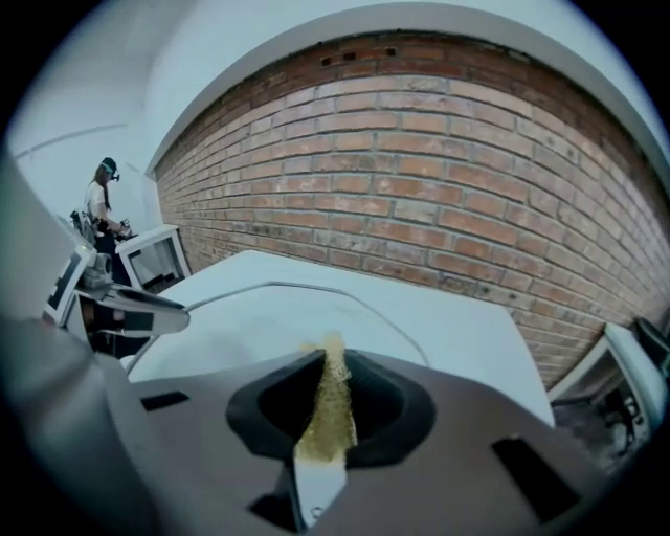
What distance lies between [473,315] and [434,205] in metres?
0.28

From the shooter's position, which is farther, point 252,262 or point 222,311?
point 252,262

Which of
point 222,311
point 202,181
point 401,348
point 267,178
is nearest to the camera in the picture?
point 401,348

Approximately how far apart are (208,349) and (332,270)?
1.031 feet

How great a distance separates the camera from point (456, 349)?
0.651 feet

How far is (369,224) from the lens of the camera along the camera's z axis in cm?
44.0

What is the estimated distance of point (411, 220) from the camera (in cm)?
38.7

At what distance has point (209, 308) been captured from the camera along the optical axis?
260 millimetres

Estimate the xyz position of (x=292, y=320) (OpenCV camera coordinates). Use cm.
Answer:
(-7.4, 8.4, 25.3)

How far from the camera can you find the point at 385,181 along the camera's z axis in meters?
0.37

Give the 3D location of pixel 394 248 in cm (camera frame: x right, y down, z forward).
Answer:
(16.6, -6.4, 43.9)

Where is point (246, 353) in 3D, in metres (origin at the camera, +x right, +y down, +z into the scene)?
(-0.127, 0.116, 0.191)

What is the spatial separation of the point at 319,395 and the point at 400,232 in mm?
419

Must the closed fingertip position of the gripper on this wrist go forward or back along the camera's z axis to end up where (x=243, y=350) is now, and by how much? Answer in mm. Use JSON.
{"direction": "forward", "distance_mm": 87}

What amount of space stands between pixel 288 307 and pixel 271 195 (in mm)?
451

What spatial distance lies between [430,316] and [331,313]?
186mm

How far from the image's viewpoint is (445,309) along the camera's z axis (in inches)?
11.08

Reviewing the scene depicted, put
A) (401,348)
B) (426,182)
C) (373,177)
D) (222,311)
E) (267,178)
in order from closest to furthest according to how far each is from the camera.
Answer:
(401,348) → (222,311) → (426,182) → (373,177) → (267,178)

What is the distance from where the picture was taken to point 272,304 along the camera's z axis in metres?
0.29

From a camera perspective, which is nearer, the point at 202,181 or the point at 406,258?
the point at 406,258

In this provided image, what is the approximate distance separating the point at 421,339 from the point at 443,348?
0.04m

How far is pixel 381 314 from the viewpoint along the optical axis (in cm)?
27.3

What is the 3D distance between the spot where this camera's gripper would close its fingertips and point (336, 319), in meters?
0.15

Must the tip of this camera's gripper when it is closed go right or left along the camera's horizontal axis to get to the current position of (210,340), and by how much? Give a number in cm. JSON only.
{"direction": "left", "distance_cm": 18.9}

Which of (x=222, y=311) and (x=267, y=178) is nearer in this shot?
(x=222, y=311)

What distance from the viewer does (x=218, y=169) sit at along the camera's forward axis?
0.58 meters

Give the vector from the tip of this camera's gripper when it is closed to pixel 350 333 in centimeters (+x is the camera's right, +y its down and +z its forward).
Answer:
(2.8, 4.4, 12.8)
